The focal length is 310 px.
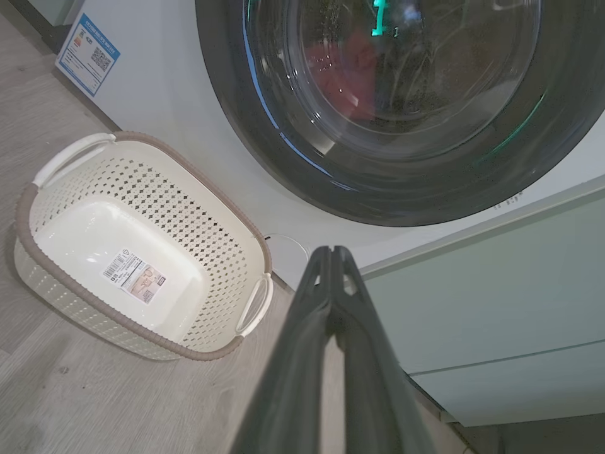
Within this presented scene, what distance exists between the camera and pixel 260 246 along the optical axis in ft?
1.746

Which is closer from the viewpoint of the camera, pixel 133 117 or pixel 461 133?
pixel 461 133

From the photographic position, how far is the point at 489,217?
451 millimetres

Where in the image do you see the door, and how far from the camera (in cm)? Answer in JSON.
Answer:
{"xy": [568, 126], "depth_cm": 31.9}

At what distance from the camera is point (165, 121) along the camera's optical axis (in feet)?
1.710

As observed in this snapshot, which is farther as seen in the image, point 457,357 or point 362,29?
point 457,357

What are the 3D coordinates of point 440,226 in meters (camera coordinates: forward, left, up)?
(0.485, -0.225, 0.001)

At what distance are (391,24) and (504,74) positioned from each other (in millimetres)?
150

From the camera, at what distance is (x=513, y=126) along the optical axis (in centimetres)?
35.0

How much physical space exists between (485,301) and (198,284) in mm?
554

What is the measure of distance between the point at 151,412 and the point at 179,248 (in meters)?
0.250

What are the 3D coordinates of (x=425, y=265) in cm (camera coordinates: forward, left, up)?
(56.4, -23.2, -7.3)

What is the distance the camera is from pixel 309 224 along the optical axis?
1.880ft

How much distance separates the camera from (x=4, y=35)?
515mm

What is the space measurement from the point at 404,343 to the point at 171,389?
534mm

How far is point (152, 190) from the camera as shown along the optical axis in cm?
51.4

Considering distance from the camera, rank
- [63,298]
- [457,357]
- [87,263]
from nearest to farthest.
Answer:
[63,298] < [87,263] < [457,357]

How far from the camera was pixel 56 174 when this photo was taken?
357 mm
